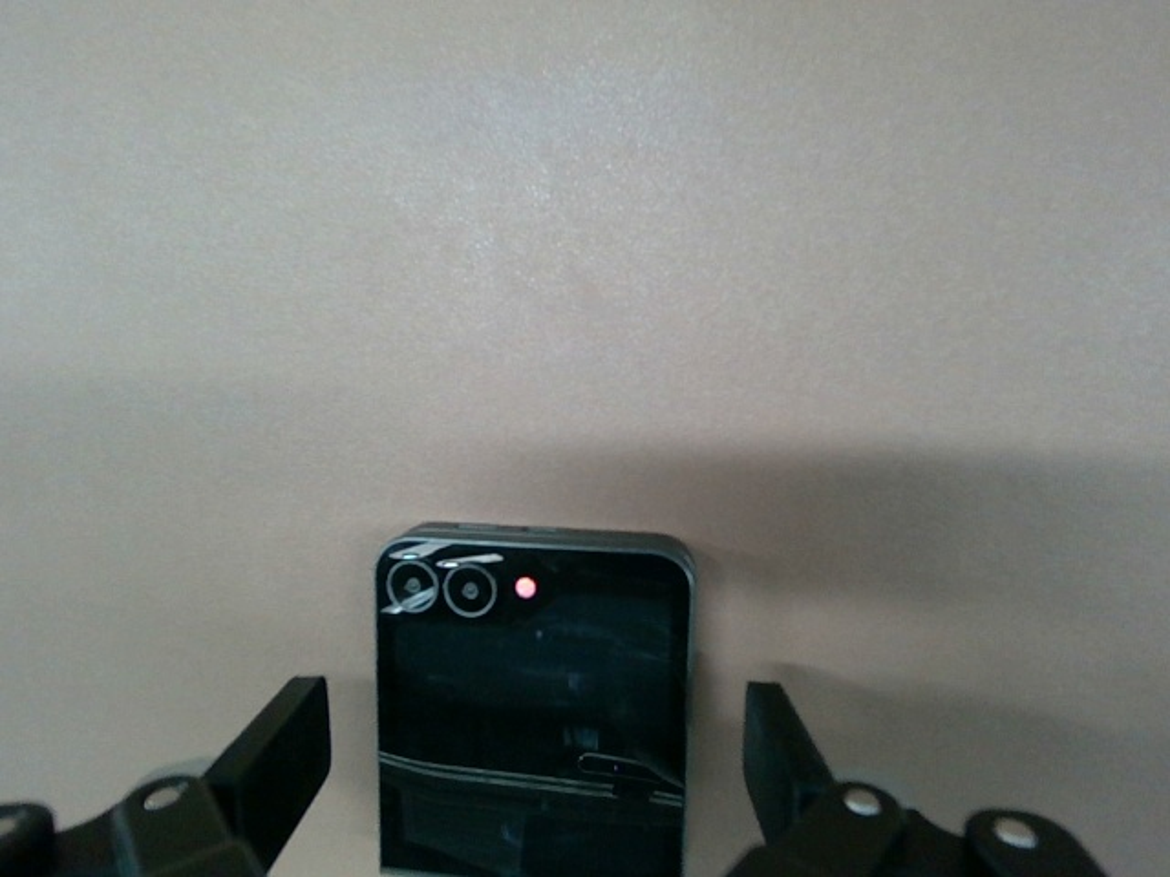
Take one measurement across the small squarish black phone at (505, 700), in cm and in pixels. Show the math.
Real size ≈ 6.9 cm
Edge pixels: (377, 700), (688, 700)
Size in pixels = 688 − 377 = 311 px
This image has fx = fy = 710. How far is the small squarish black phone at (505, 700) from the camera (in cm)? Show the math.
Depth = focal length × real size / size in pixels = 710 × 6.9 / 311 = 15.8 cm
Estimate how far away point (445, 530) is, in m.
0.16
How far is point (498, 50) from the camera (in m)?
0.15
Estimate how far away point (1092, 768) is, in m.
0.15
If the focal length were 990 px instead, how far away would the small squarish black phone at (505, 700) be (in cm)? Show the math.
Depth = focal length × real size / size in pixels = 990 × 6.9 / 311 = 22.0 cm
